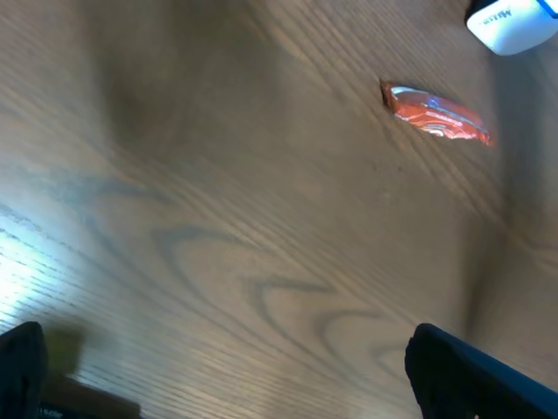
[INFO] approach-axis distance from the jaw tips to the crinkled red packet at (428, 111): 0.362m
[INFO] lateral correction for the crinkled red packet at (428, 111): Right
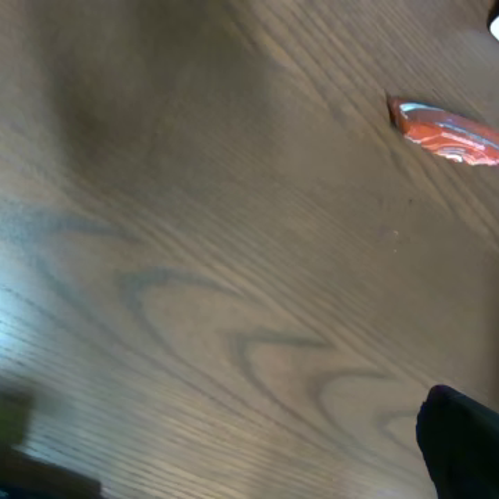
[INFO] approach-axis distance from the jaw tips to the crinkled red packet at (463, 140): 0.368m
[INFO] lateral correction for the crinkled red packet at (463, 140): Right
